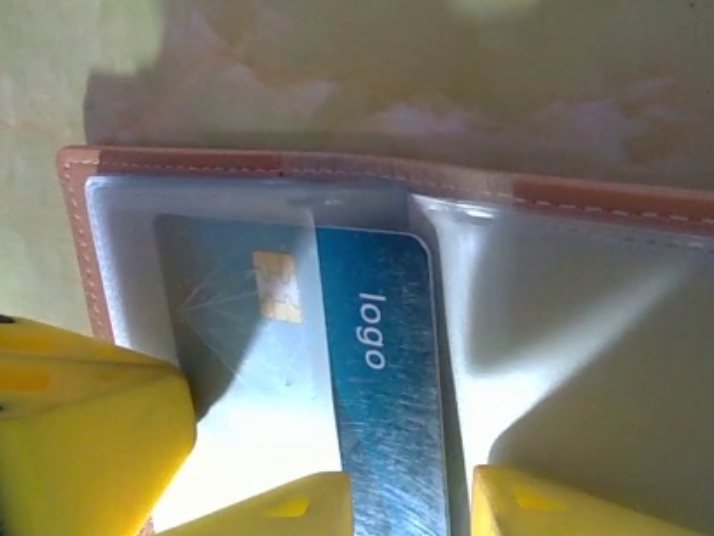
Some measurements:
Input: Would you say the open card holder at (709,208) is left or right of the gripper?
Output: right
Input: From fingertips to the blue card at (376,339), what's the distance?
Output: 23mm
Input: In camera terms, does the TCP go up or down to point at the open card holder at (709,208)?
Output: up
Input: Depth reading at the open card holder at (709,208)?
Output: 77mm
